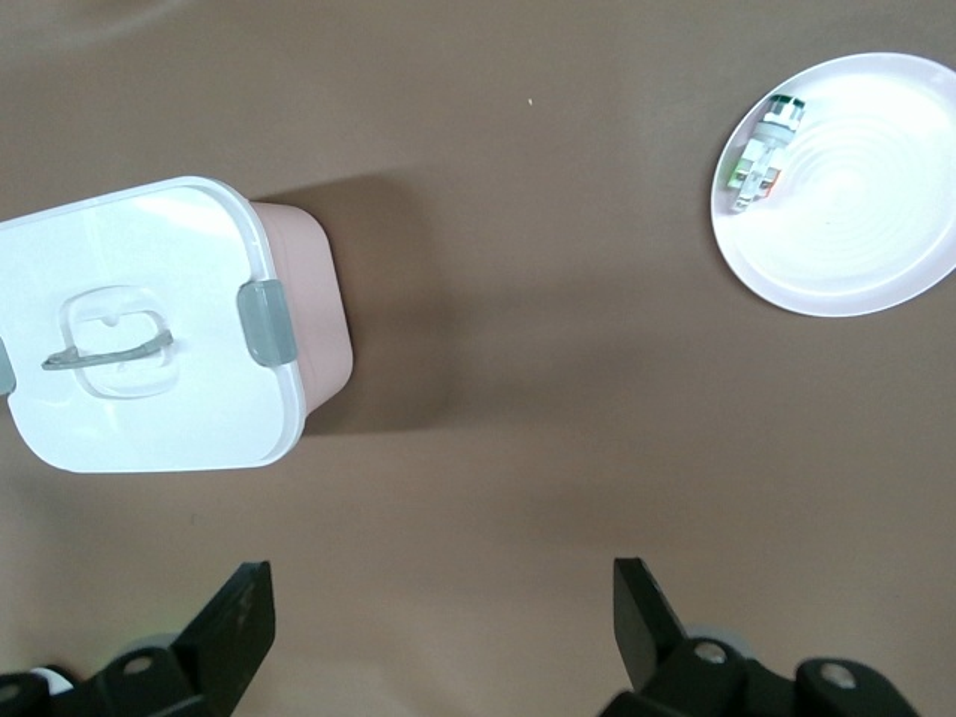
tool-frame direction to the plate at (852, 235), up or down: Up.
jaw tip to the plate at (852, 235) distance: 16.9 in.
